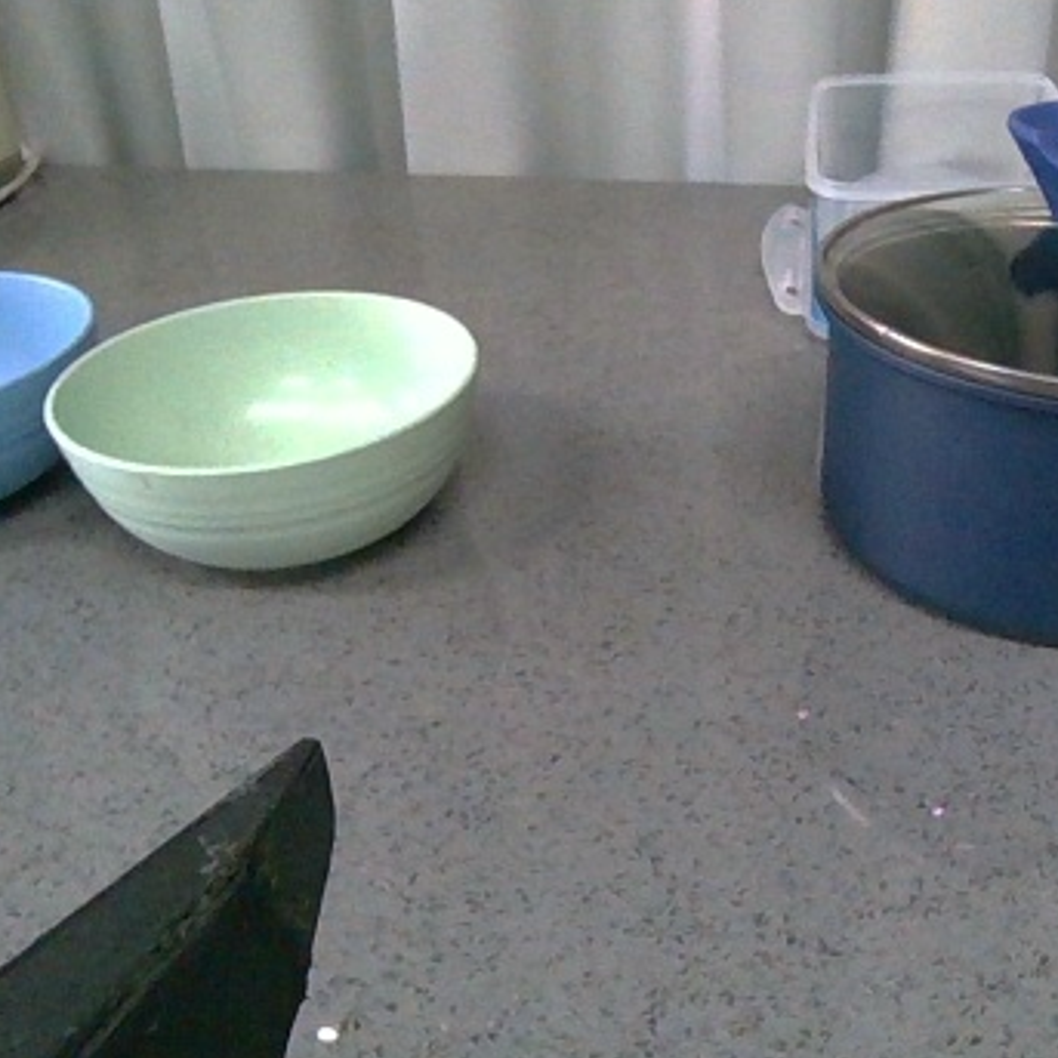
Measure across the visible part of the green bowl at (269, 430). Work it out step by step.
Physical size ~ 12.4 cm
Opposite edges: (50, 431), (464, 431)
Size in the image = 464 - 50 = 414 px
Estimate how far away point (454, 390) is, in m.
0.39
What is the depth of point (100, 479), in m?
0.35
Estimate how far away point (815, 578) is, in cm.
39.5
